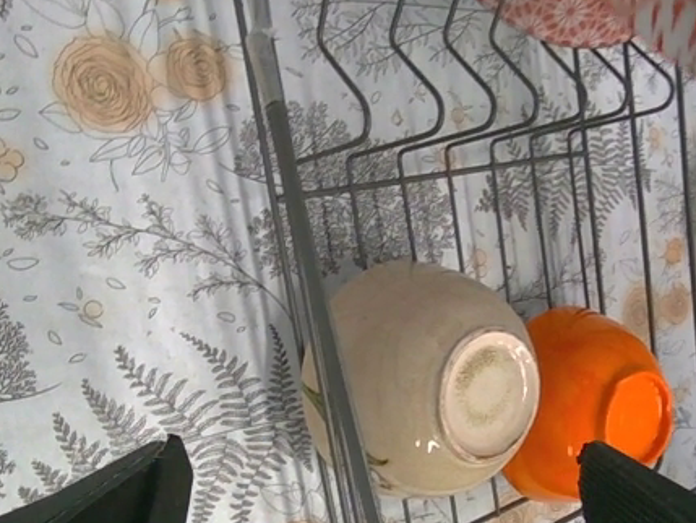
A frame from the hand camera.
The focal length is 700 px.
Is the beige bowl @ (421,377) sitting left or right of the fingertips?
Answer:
Right.
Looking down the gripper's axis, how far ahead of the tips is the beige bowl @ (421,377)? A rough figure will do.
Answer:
Approx. 4in.
